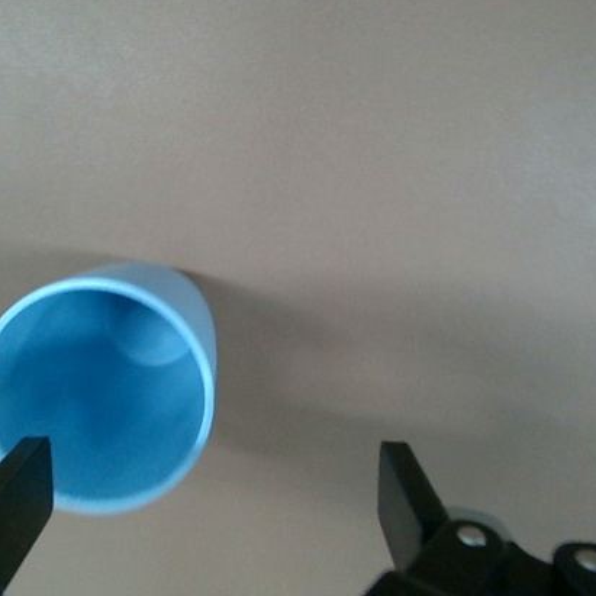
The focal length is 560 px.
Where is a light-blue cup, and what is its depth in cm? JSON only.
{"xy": [97, 364], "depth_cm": 26.5}
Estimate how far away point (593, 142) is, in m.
0.272
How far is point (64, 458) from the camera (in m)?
0.201
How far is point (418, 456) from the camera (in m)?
0.292
